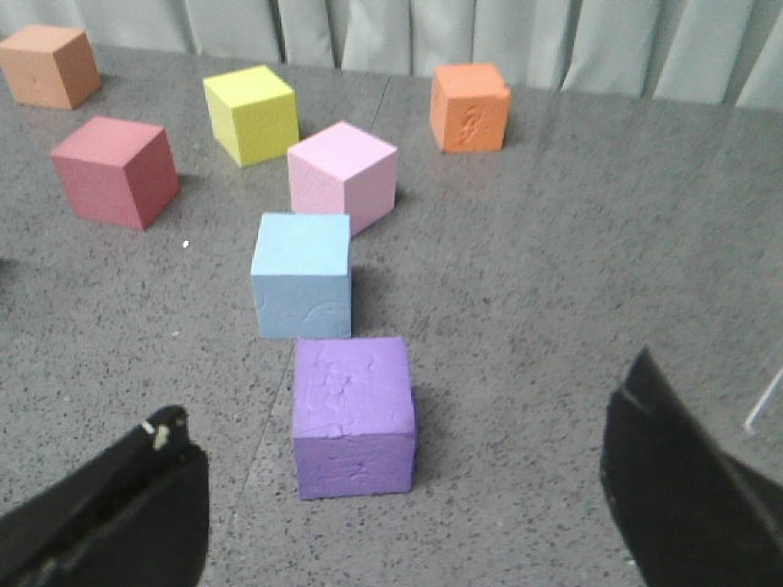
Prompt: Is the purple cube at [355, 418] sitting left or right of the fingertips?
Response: left

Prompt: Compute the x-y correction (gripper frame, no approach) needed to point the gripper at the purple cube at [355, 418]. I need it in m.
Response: left by 0.019 meters, down by 0.092 meters

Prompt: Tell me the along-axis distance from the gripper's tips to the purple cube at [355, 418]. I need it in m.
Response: 0.147 meters

